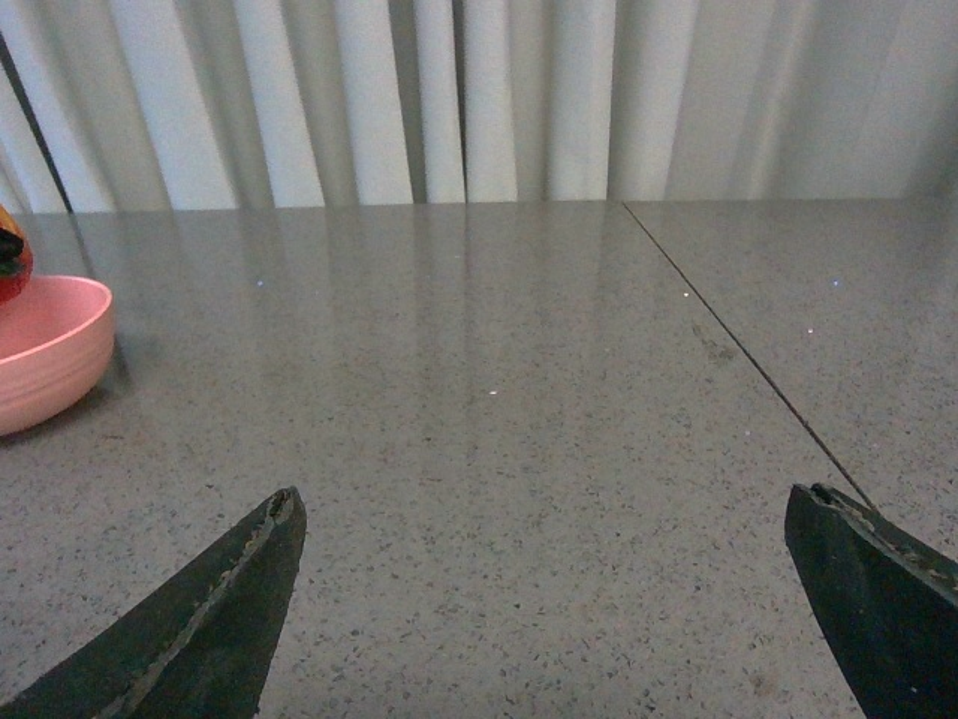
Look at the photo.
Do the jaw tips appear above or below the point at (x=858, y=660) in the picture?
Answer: Above.
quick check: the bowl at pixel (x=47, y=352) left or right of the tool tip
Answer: Left.
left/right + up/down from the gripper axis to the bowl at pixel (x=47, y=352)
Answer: Left 8.8 in, then down 2.8 in.
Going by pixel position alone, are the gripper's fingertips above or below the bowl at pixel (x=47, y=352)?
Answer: Below.
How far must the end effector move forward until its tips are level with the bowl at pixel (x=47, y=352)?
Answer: 7.1 in.
